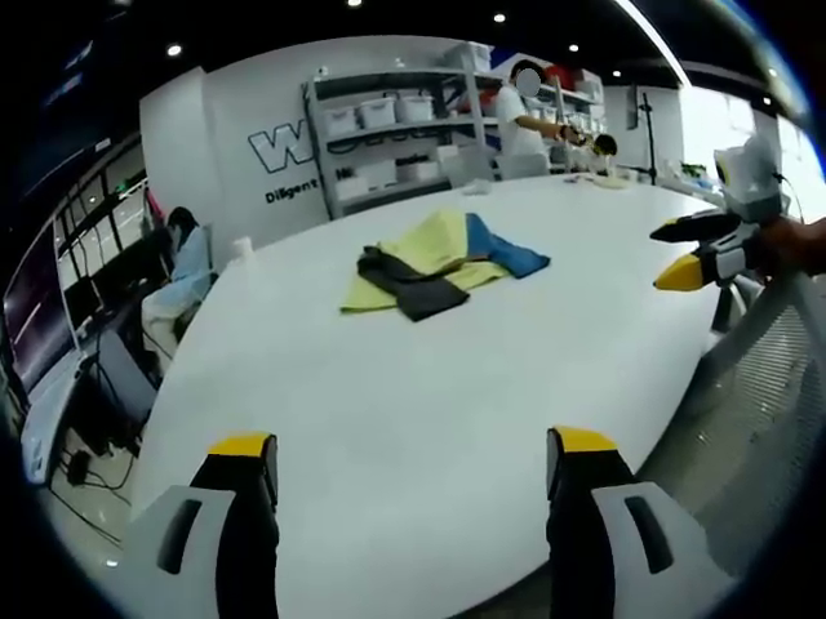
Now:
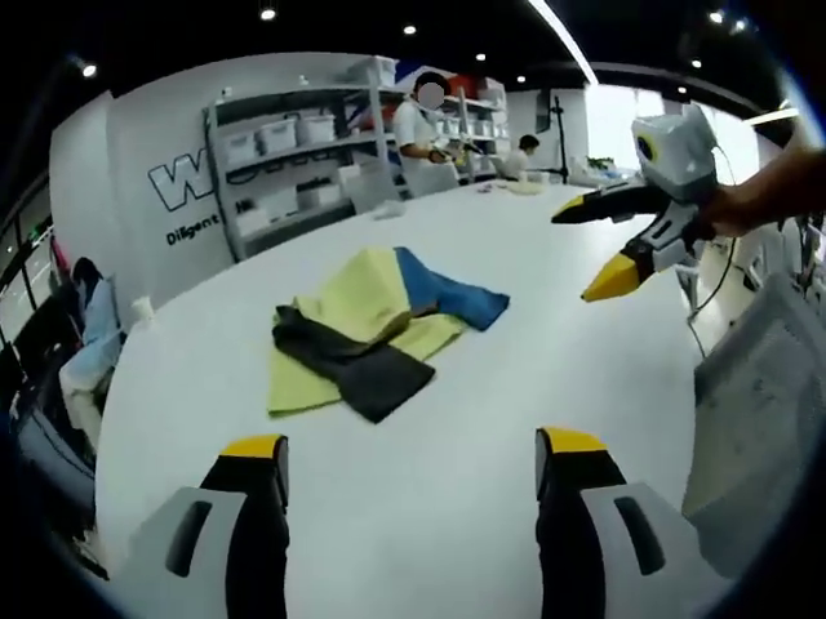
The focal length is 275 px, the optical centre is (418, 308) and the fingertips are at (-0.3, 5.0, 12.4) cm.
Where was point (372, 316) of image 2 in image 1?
[435, 259]
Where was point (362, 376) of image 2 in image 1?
[416, 293]
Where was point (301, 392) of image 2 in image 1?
[368, 300]
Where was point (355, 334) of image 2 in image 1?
[419, 268]
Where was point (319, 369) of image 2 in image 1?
[385, 286]
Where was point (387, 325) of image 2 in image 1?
[445, 265]
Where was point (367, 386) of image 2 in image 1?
[417, 299]
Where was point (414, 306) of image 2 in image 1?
[470, 254]
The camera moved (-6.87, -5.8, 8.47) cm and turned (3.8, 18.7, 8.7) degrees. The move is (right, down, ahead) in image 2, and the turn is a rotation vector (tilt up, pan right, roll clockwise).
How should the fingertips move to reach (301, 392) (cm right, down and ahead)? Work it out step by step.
Match in image 1: (368, 300)
Lens distortion: too large to triangulate
Depth by eye ≈ 27.3 cm
Right of the camera ≈ -12.9 cm
Down from the camera ≈ 9.2 cm
Offset = (right, down, depth) − fingertips = (-12.9, 9.2, 27.3) − (-0.3, 5.0, 12.4) = (-12.6, 4.2, 14.9) cm
Would closing now pinch that exact spot? no
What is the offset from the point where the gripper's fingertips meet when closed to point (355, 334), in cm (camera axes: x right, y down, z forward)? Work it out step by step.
Match in image 1: (419, 268)
Lens distortion: small
With the camera's turn undone = (419, 268) rotated by (-3.8, -18.7, -8.7) degrees = (322, 292)
Shift in y = 292 − 334 = -42 px
Pixels from centre = 292 − 308 = -16 px
Depth = (focal length × move down − pixels from centre × move ahead) / shift = (275 × (-5.8) − (-16) × 8.47) / (-42) = (-1595 − (-135.52)) / (-42) = -1459.48 / (-42) = 34.7 cm
Right of the camera ≈ -8.2 cm
Down from the camera ≈ 3.3 cm
Offset = (right, down, depth) − fingertips = (-8.2, 3.3, 34.7) − (-0.3, 5.0, 12.4) = (-7.9, -1.7, 22.3) cm
Would closing now pinch that exact spot? no
